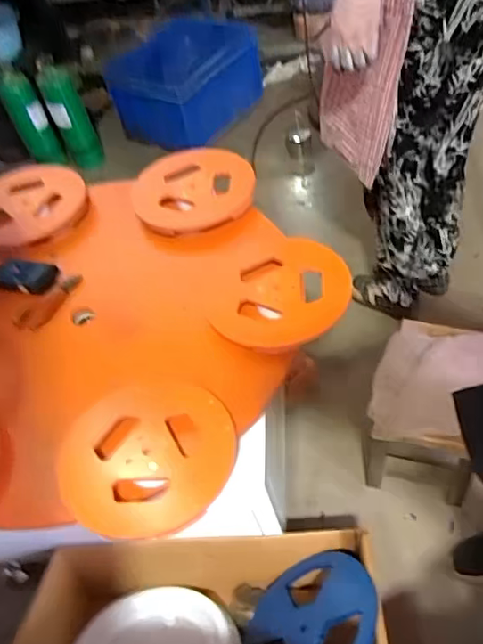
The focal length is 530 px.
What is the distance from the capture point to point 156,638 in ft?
3.28

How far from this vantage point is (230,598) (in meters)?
1.06

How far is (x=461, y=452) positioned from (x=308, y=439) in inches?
16.00

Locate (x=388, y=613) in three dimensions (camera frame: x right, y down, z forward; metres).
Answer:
(0.303, 0.604, 0.973)

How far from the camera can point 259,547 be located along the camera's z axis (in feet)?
3.32

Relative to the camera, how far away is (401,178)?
52.18 inches

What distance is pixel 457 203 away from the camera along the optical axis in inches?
55.07

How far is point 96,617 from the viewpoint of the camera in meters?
1.03

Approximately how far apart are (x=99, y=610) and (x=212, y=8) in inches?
48.62

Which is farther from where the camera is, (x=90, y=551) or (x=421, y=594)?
(x=90, y=551)

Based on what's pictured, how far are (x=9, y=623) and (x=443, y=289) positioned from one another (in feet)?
4.76

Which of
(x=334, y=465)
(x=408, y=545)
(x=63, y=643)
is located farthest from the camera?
(x=334, y=465)

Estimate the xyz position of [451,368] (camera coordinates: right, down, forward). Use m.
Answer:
(0.443, 0.105, 1.071)

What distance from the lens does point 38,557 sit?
3.687ft

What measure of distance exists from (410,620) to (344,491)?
339mm

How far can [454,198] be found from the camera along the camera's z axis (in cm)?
138.8

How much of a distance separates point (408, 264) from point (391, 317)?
0.16m

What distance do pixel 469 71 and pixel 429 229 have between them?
1.237 ft

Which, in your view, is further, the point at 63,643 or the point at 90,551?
the point at 90,551

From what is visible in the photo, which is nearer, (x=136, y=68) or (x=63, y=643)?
(x=63, y=643)

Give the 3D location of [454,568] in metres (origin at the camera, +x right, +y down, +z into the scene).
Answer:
(0.465, 0.540, 1.029)

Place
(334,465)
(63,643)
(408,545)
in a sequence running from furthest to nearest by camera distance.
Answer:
1. (334,465)
2. (408,545)
3. (63,643)

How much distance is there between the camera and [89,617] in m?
1.04
